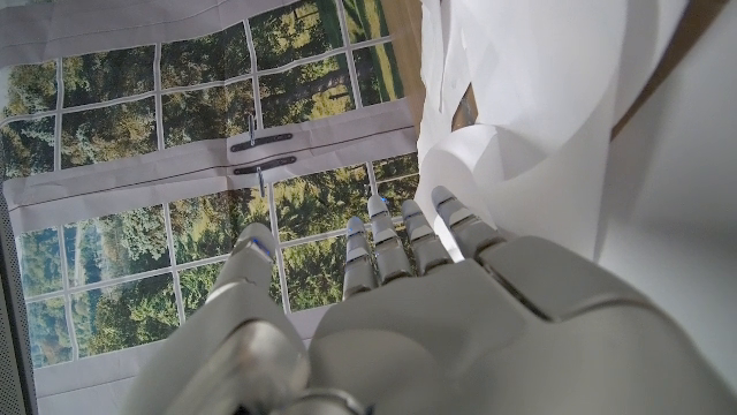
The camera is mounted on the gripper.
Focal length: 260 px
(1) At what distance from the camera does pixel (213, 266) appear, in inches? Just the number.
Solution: 18.7
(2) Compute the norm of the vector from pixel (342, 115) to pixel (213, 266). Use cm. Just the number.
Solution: 35.9
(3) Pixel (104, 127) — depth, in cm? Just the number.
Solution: 51.2
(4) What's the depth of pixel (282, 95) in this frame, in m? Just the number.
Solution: 0.520
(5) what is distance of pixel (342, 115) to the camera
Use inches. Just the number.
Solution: 20.0
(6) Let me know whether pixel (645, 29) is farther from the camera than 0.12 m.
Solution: no
